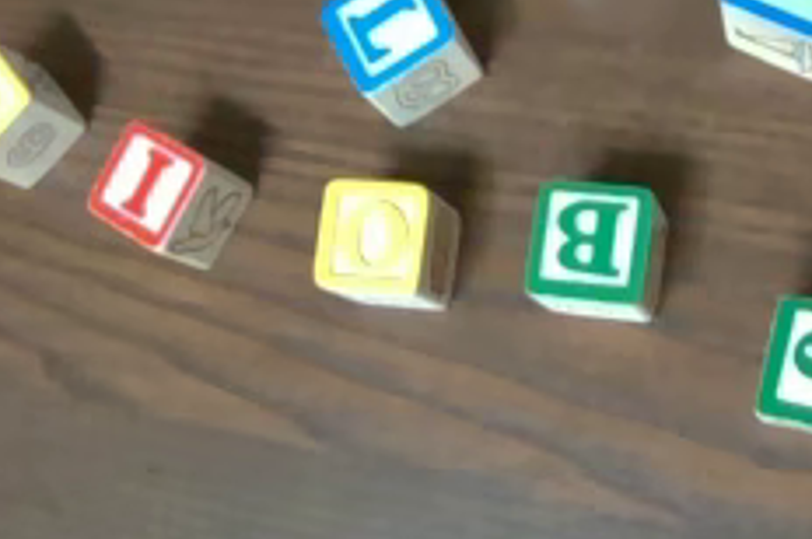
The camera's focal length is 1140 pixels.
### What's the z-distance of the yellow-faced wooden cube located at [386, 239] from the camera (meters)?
roughly 0.303 meters

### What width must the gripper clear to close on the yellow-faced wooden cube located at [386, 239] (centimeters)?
roughly 3.7 centimeters

